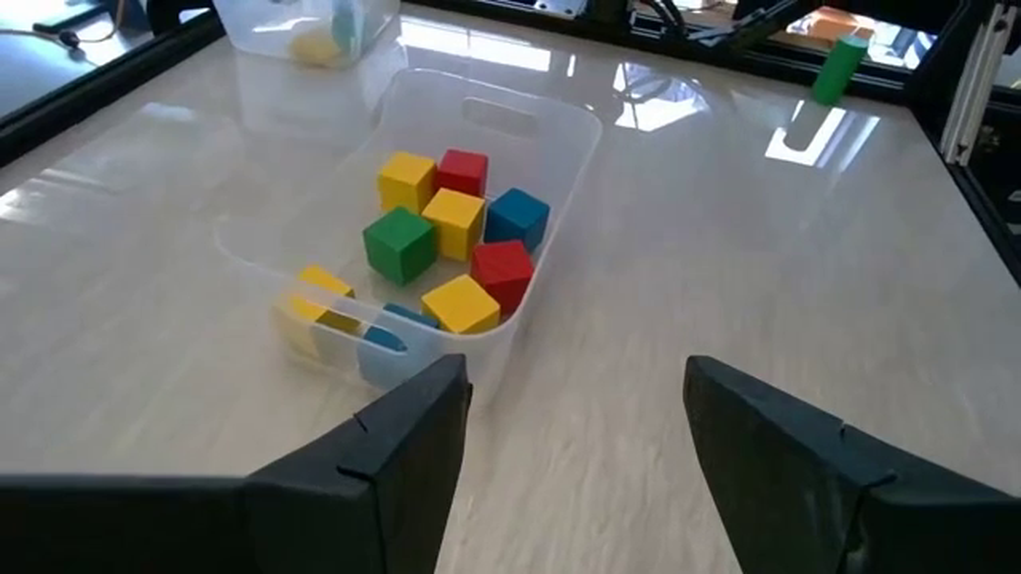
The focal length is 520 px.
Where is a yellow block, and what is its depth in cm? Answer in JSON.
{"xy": [402, 182], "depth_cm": 32.5}
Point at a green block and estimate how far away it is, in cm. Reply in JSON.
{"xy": [399, 238], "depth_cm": 29.0}
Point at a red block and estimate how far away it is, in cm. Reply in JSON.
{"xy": [501, 263], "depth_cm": 28.4}
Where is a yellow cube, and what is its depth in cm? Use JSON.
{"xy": [455, 208], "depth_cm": 31.1}
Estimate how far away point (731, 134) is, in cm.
48.2
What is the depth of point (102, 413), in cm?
24.0
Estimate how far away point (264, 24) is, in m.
0.479
